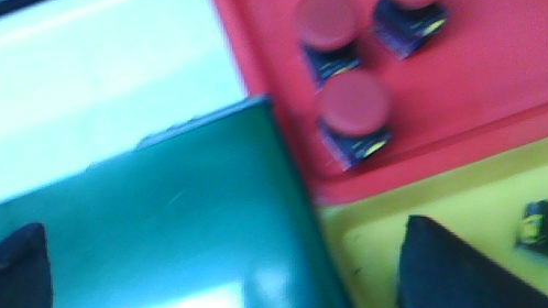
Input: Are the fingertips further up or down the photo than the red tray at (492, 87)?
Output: Down
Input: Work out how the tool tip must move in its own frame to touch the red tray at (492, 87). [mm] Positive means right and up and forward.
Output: 168, -36, 238
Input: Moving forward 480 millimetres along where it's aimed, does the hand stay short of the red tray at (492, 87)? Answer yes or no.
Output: No
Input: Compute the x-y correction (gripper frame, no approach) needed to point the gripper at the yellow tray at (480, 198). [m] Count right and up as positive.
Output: 0.152, -0.095
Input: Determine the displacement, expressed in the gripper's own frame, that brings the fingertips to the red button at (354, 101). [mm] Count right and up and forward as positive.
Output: 65, -24, 173
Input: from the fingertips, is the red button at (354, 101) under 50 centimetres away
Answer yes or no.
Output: Yes
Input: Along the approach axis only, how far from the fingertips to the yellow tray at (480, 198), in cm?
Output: 19.7
